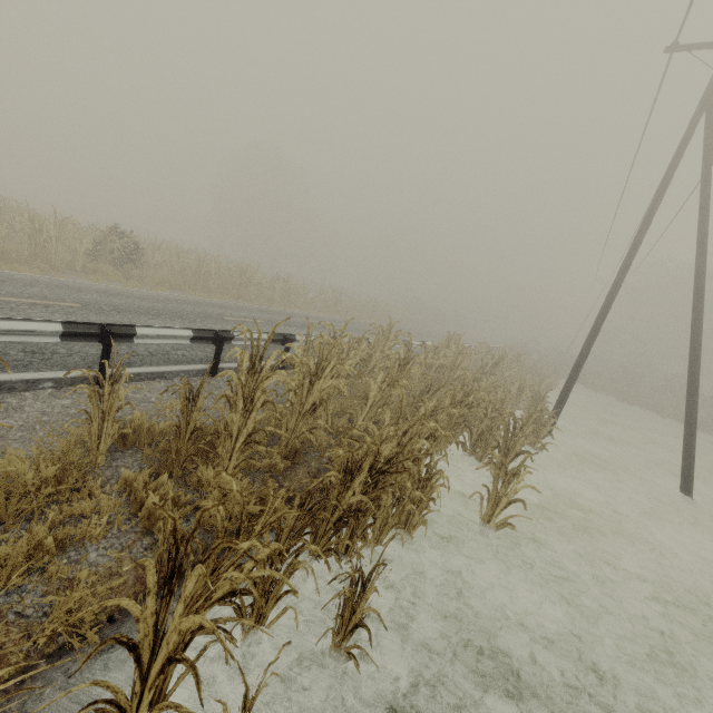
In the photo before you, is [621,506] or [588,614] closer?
[588,614]

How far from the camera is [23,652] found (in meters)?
2.27

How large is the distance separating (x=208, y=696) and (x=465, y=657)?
244 centimetres

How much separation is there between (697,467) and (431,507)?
19011 millimetres

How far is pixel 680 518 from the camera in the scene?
31.0 feet

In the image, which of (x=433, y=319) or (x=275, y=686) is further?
(x=433, y=319)

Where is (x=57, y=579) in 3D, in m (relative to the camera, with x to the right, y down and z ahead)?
(-2.21, 1.65, 2.64)

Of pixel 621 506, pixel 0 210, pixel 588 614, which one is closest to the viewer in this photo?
pixel 588 614

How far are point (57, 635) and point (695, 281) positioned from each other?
47.8 feet

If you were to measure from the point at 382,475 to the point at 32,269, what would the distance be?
1394cm

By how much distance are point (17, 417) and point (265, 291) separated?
18.6m

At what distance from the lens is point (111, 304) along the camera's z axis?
916cm

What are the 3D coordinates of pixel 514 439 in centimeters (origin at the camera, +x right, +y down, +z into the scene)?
(317, 167, 718)

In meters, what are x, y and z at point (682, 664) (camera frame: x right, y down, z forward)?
(4.07, 3.85, 4.45)

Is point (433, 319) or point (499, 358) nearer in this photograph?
point (499, 358)

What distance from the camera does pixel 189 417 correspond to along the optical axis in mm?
3846

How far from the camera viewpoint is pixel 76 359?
5711 millimetres

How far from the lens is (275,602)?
2865 mm

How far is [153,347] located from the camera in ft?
23.8

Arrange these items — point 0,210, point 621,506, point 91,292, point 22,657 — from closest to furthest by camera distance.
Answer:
1. point 22,657
2. point 621,506
3. point 91,292
4. point 0,210

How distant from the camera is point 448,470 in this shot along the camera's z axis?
766cm

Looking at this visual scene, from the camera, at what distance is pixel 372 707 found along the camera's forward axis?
114 inches
